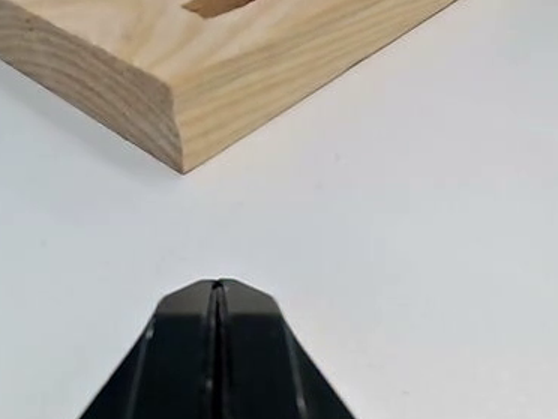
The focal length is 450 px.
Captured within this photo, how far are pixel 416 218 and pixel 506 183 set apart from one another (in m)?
0.030

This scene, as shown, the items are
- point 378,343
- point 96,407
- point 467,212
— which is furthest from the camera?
point 467,212

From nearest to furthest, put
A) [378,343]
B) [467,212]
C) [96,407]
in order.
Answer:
1. [96,407]
2. [378,343]
3. [467,212]

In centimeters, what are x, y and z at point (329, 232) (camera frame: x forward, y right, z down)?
(11.8, 1.2, 0.6)

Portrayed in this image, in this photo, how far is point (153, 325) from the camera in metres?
0.074

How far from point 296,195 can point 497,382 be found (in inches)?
2.49

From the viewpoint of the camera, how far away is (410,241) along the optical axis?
11.7cm

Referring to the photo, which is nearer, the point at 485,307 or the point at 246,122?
the point at 485,307

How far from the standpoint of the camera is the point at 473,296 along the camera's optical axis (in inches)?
4.16

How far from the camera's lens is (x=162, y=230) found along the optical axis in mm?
112

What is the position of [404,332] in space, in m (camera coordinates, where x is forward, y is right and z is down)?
(0.097, 0.026, 0.026)

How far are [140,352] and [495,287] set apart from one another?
3.16 inches

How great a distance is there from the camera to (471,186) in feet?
0.439

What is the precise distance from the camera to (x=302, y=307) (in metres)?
0.099

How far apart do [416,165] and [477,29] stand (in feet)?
0.337

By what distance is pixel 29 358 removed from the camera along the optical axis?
0.082m

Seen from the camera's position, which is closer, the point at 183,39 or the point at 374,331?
the point at 374,331

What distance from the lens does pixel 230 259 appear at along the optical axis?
10.7 cm

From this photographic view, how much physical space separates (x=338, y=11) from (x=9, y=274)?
12.6 centimetres

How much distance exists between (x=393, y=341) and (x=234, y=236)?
0.044 metres

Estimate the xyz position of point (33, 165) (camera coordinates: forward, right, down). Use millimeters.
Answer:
(125, -70, -13)

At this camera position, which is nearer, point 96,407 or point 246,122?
point 96,407

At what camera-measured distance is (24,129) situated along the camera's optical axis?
0.138m
